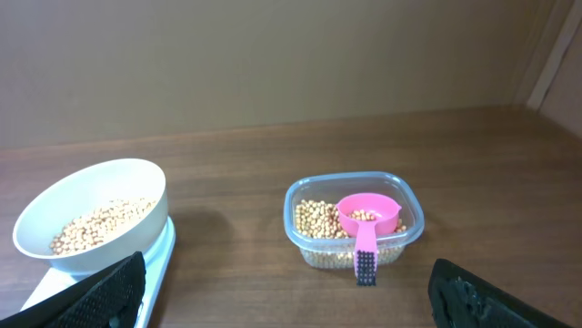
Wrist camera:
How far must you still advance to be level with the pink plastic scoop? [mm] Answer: 265
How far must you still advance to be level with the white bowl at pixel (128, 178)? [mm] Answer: 307
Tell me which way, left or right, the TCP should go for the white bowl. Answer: left
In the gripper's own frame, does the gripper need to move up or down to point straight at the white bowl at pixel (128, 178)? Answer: down
